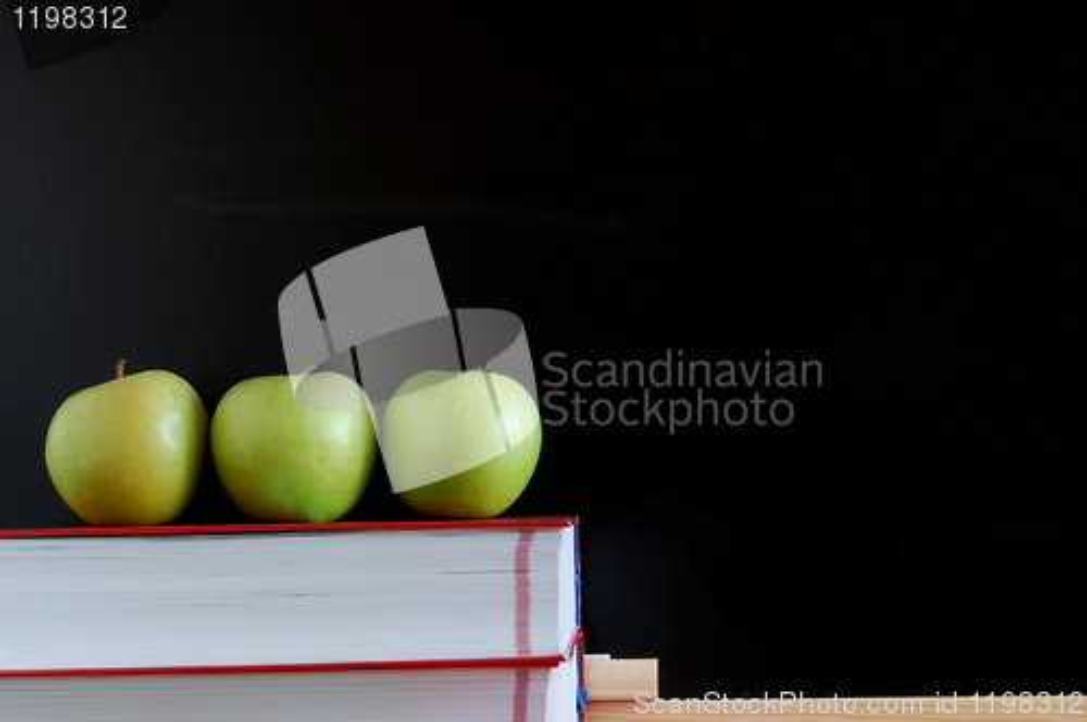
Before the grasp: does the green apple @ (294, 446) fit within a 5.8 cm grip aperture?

Nope

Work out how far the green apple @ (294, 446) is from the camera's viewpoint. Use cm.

65.8 cm

